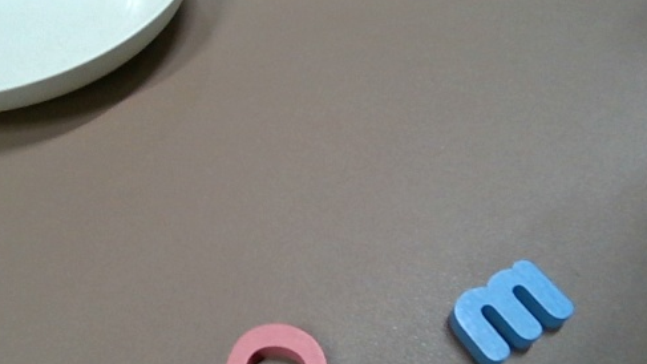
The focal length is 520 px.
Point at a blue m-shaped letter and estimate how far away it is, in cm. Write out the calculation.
Position in the image: (497, 318)
Opposite edges: (489, 281), (530, 343)
Span in the image = √((530 − 489)² + (343 − 281)²) = 74 px
True span ≈ 2.3 cm
Distance = focal length × true span / span in the image = 520 × 2.3 / 74 = 16.2 cm
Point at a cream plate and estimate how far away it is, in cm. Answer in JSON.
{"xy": [1, 5], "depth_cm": 28.4}
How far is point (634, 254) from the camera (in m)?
0.184
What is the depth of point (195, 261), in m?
0.189
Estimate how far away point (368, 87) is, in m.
0.239
